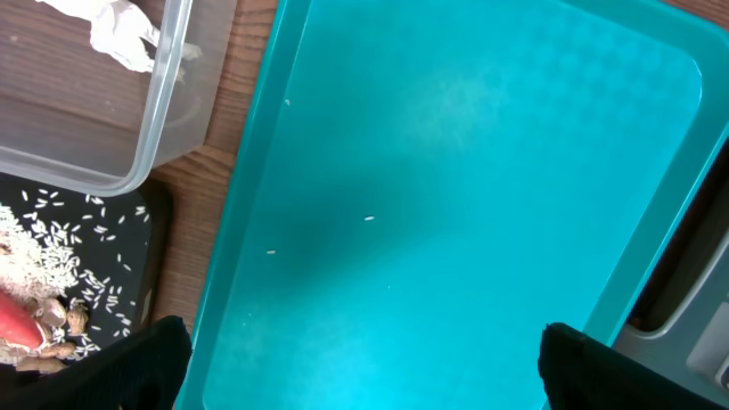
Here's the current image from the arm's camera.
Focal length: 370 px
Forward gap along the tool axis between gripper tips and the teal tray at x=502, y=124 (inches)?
That'd be 7.1 inches.
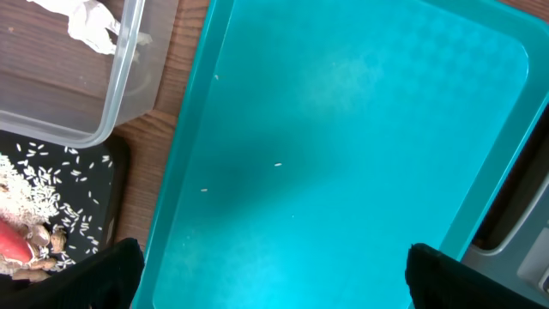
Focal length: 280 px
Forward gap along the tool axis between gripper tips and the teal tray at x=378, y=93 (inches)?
That'd be 7.1 inches.
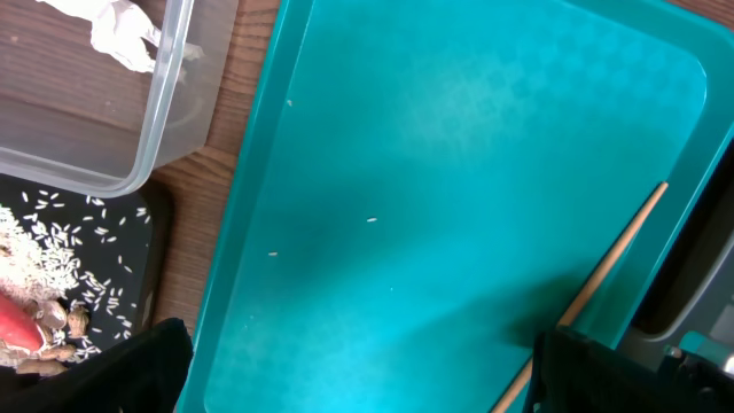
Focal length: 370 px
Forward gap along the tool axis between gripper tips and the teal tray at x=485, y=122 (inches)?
That'd be 7.1 inches.
